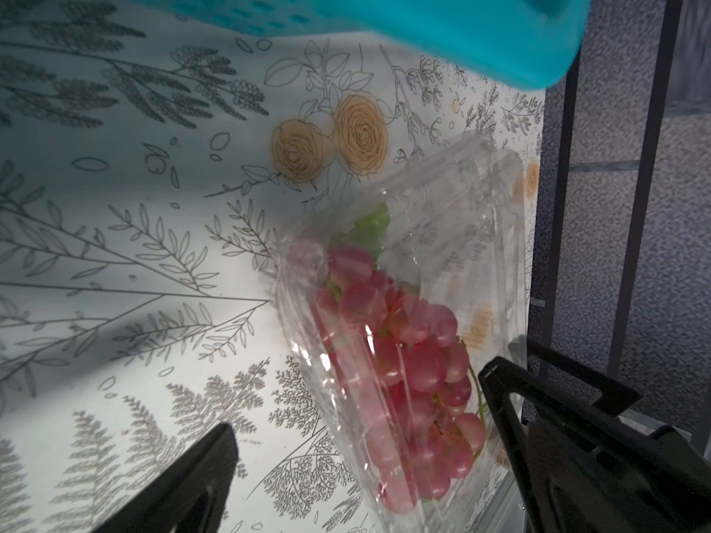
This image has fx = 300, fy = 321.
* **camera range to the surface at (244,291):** 136 millimeters
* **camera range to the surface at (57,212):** 96 millimeters
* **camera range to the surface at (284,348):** 154 millimeters
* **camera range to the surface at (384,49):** 164 millimeters
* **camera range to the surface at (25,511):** 102 millimeters
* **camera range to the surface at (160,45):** 105 millimeters
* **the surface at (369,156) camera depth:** 170 millimeters
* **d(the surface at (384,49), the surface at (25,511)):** 228 millimeters
